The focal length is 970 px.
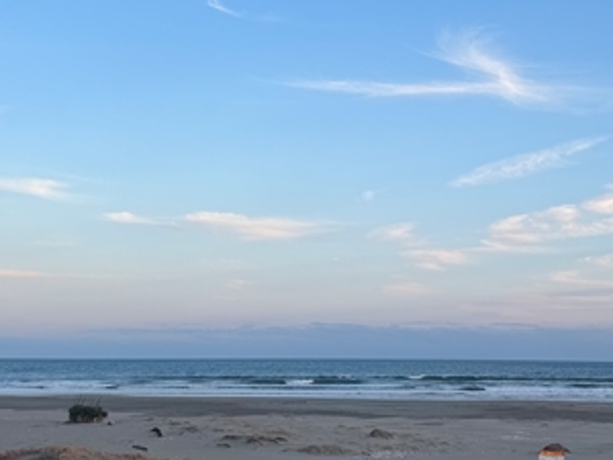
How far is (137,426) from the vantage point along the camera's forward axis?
30.1 meters

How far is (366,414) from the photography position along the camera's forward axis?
4041cm

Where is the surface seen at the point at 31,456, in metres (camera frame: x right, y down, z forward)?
(-4.06, 3.41, 15.35)

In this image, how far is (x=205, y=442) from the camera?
82.1 ft

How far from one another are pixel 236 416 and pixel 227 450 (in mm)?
15665

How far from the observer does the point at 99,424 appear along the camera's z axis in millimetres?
30821

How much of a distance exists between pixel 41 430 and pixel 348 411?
52.5 ft

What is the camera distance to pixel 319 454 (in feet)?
73.1

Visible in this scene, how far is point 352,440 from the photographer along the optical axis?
26.3 m

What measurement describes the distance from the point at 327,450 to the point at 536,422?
14944 mm

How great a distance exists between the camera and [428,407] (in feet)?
145

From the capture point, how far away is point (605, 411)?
4164cm

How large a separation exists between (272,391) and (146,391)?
7.77 metres

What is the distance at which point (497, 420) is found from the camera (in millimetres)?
36281

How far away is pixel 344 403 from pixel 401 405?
10.2 feet

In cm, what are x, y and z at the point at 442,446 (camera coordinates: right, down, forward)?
(353, 562, 2487)

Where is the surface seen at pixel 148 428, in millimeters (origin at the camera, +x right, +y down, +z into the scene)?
(-4470, 5741, 29005)
